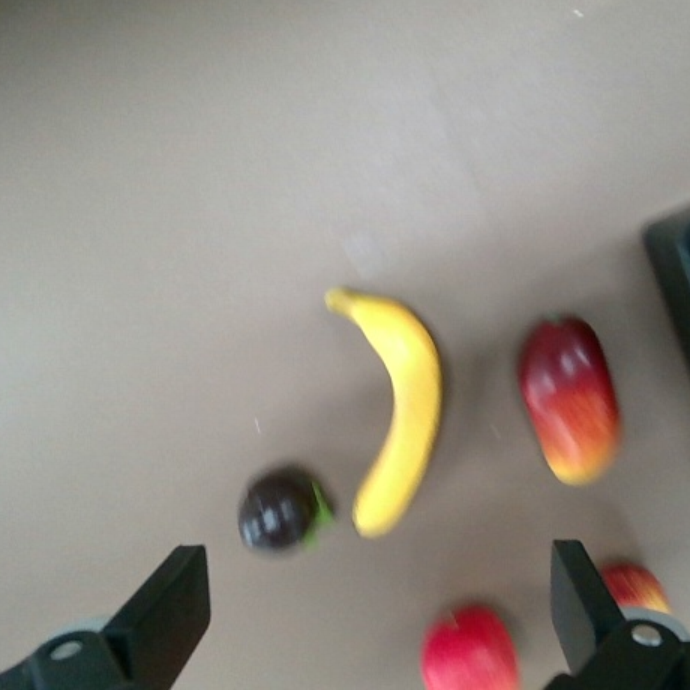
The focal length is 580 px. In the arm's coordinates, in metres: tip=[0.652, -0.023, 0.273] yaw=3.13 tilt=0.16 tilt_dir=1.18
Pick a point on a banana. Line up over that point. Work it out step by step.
Banana: at (396, 333)
Going straight down, the gripper lands at: (427, 338)
Gap right in the image ~ -0.021 m
Gap up in the image ~ 0.006 m
Image right, in the arm's axes = (cos(yaw), sin(yaw)) = (cos(3.13), sin(3.13)) = (-1.000, 0.012)
Image up, in the arm's axes = (-sin(yaw), cos(yaw)) = (-0.012, -1.000)
Move = gap right * image right + gap up * image up = -0.021 * (-1.000, 0.012) + 0.006 * (-0.012, -1.000) = (0.021, -0.006) m
Goal = tip + move = (0.652, -0.023) + (0.021, -0.006) = (0.673, -0.029) m
Distance to move = sqrt(0.021**2 + (-0.006)**2) = 0.022 m
Lined up before the move (within 0.02 m)? 0.022 >= 0.02, so no
